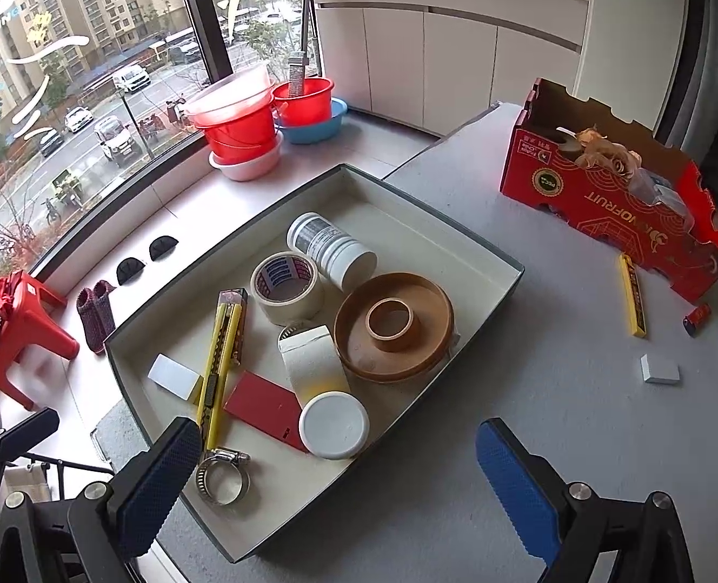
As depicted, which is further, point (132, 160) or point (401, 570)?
point (132, 160)

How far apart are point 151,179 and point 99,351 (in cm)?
75.3

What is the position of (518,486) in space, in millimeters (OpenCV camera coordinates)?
(45, 52, 73)

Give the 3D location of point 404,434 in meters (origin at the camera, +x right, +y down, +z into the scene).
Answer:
(0.031, 0.094, 0.206)

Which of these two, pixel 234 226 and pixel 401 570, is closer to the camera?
pixel 401 570

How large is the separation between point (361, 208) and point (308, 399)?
0.693 feet

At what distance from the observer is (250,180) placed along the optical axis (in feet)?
4.250

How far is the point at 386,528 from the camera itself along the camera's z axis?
0.170 m

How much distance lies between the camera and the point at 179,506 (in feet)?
0.571

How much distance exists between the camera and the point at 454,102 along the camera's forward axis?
1123 mm

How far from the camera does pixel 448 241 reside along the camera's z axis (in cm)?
28.3

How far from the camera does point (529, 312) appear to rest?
10.01 inches

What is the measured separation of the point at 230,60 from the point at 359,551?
5.365 ft

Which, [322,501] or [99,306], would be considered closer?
[322,501]

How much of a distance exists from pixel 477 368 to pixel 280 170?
4.242 feet

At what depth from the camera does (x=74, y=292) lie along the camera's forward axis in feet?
3.405

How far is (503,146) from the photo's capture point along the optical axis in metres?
0.404

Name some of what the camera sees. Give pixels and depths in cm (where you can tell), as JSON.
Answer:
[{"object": "grey-rimmed tray", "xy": [491, 306]}, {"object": "yellow bar", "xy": [631, 300]}, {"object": "yellow utility knife", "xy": [219, 364], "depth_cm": 22.2}, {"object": "small white block", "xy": [659, 369]}, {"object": "brown ring dish", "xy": [394, 327]}, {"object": "hose clamp", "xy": [221, 476], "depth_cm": 18.8}]
